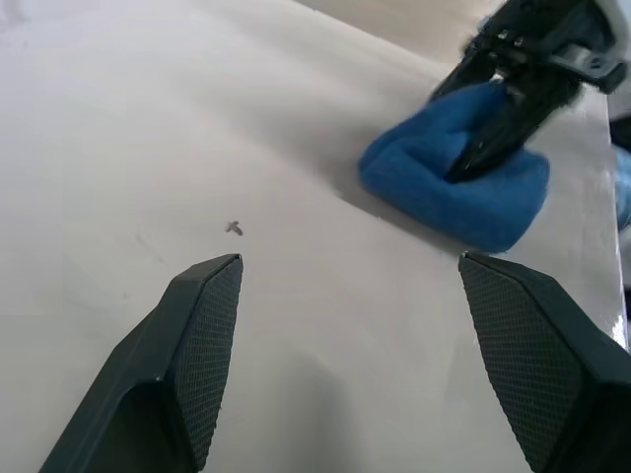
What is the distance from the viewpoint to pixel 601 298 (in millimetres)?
172

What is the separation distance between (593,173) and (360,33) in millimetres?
206

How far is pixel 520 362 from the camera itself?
0.073 metres

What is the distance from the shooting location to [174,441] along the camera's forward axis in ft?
0.206

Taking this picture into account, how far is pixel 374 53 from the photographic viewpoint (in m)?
0.303

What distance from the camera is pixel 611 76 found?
0.163m

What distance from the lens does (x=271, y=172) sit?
0.587ft

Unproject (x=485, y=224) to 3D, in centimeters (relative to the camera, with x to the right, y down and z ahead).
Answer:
(7.5, -0.5, 17.0)

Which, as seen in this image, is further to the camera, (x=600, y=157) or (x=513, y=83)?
(x=600, y=157)

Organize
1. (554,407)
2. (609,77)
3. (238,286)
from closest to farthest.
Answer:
1. (554,407)
2. (238,286)
3. (609,77)

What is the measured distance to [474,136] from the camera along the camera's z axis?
183 mm

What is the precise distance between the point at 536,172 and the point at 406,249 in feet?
0.235

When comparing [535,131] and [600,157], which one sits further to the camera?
[600,157]

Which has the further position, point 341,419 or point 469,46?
point 469,46

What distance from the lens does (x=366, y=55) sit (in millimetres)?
297

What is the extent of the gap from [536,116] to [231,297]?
165 mm

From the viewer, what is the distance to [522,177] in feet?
0.573

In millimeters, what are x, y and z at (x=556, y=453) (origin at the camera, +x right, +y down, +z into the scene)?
(39, 36, 62)

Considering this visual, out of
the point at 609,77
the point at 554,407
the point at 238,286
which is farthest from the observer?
the point at 609,77

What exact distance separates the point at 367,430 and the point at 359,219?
8.6 cm

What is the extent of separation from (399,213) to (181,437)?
138 mm

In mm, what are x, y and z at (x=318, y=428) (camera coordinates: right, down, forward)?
(1, 53, 108)

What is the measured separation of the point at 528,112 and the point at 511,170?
29mm
